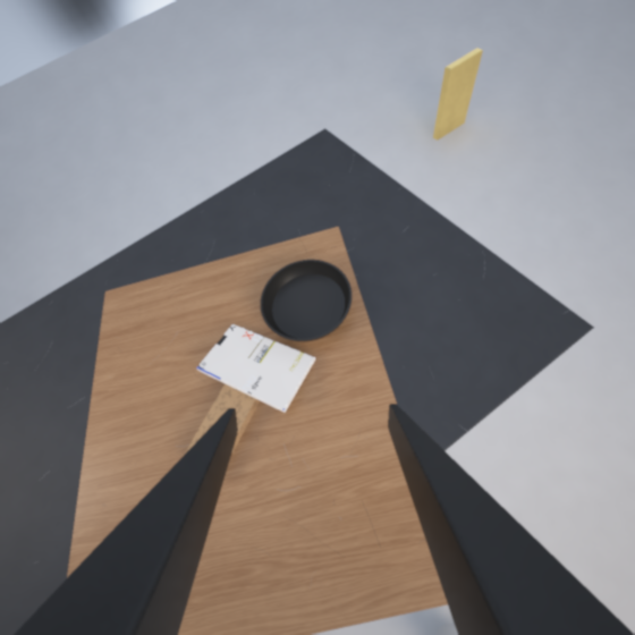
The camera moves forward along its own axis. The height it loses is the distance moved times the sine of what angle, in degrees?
approximately 62 deg

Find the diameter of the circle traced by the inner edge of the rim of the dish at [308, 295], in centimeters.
approximately 11.5 cm

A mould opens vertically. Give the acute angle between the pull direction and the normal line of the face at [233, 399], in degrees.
approximately 0 deg

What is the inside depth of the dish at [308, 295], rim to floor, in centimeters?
approximately 2.0 cm

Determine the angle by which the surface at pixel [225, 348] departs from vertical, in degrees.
approximately 77 deg

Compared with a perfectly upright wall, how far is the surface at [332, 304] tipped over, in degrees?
approximately 90 deg

